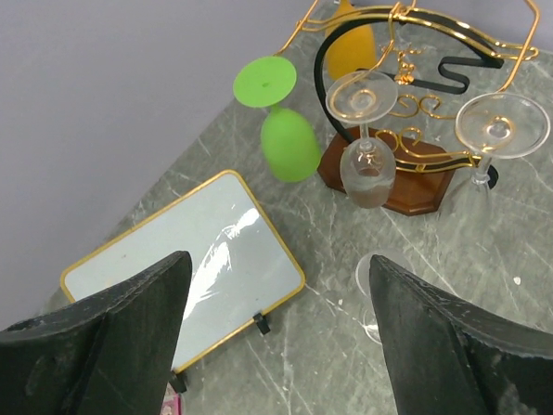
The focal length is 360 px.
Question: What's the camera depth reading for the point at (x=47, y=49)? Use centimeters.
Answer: about 50.2 cm

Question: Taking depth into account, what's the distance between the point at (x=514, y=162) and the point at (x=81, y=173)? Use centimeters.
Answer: about 71.4 cm

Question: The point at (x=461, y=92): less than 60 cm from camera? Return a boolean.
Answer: true

